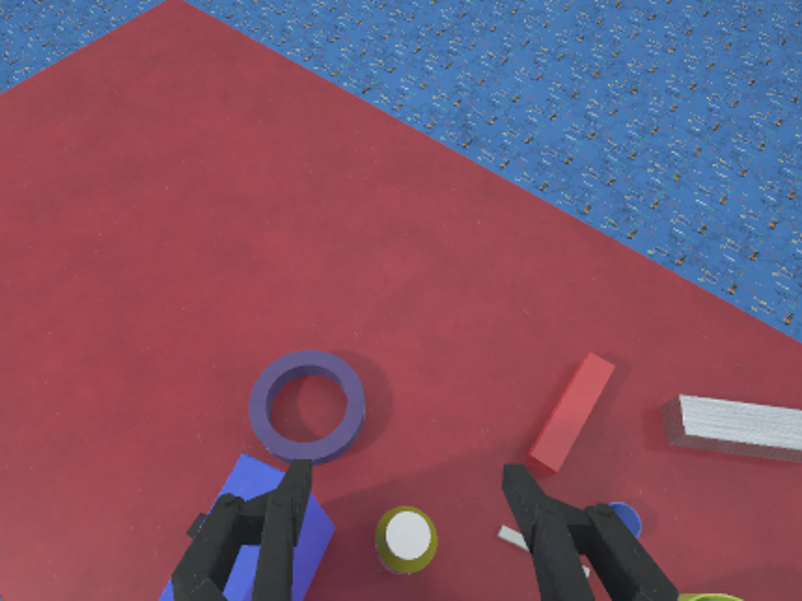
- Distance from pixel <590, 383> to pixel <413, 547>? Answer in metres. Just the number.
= 0.239
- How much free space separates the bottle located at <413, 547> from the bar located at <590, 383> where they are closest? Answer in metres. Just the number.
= 0.111
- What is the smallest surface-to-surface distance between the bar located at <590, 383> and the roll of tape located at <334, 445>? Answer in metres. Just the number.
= 0.151
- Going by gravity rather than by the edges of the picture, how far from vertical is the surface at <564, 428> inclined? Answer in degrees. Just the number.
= 90
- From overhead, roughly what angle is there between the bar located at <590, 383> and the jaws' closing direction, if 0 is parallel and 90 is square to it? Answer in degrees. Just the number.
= 55
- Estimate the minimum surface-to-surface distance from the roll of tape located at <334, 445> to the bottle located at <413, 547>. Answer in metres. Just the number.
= 0.071
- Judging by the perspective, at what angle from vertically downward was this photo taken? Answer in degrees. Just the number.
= 32
